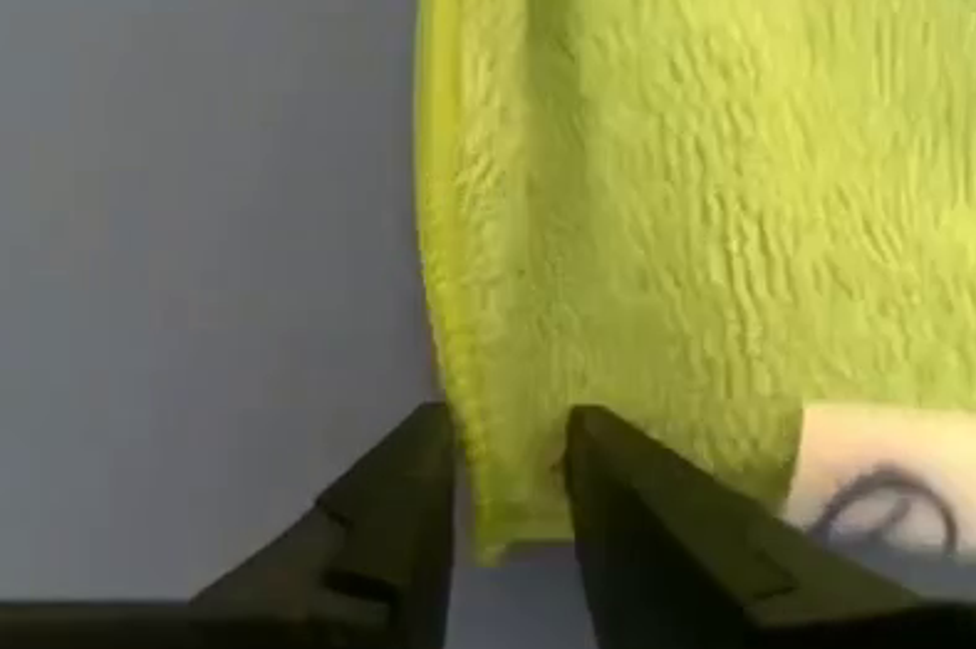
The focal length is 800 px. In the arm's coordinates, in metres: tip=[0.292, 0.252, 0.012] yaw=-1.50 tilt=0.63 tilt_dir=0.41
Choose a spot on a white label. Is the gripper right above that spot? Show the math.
White label: pixel (897, 474)
Where the gripper would land: (508, 440)
Gap right in the image ≈ 0.051 m
Gap up in the image ≈ -0.005 m
Image right, in the arm's axes = (cos(yaw), sin(yaw)) = (cos(-1.50), sin(-1.50)) = (0.071, -0.997)
Image up, in the arm's axes = (-sin(yaw), cos(yaw)) = (0.997, 0.071)
Move = gap right · image right + gap up · image up = 0.051 · (0.071, -0.997) + (-0.005) · (0.997, 0.071) = (-0.001, -0.051) m
Goal = tip + move = (0.292, 0.252) + (-0.001, -0.051) = (0.291, 0.201) m
Distance to move = √((-0.001)² + (-0.051)²) = 0.051 m
Lined up (within 0.02 m)? 0.051 ≥ 0.02, so no
